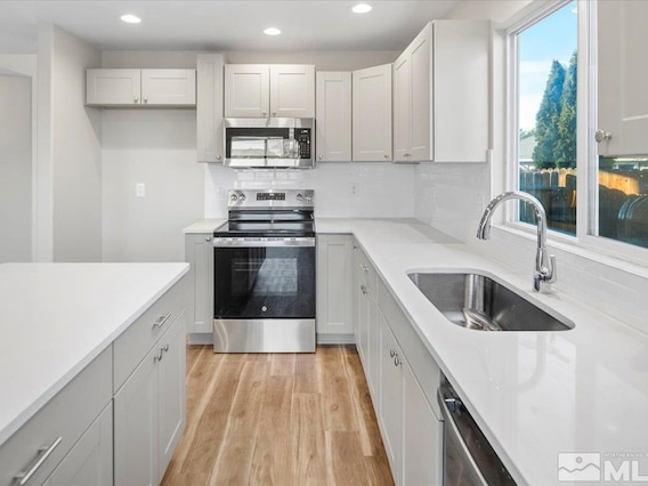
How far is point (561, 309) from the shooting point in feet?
5.53

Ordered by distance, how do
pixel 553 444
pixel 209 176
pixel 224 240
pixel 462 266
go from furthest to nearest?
pixel 209 176 → pixel 224 240 → pixel 462 266 → pixel 553 444

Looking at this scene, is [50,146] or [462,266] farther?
[50,146]

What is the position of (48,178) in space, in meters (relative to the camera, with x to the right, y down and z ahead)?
(-2.04, -0.48, 3.88)

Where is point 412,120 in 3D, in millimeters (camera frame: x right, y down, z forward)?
(554, -769, 3346)

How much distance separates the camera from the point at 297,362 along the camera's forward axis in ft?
12.3

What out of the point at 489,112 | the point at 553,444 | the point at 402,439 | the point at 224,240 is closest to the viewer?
the point at 553,444

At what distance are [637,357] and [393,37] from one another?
137 inches

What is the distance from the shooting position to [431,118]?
9.29 feet

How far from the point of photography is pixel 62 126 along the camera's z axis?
13.1ft

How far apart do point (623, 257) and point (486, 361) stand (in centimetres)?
82

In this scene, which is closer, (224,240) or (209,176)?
(224,240)

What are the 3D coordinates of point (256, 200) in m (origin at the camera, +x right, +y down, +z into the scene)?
(-0.59, -0.37, 4.59)

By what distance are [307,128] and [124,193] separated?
5.92ft

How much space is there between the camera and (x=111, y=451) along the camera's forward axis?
145 centimetres

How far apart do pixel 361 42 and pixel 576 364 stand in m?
3.68

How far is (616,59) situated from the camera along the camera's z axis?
103 centimetres

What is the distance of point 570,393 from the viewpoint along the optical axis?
1035mm

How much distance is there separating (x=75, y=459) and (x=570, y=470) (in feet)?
3.39

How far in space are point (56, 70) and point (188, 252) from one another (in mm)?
1661

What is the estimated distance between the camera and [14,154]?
5.63 metres

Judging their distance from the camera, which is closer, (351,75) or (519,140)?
(519,140)

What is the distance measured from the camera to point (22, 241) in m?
5.67
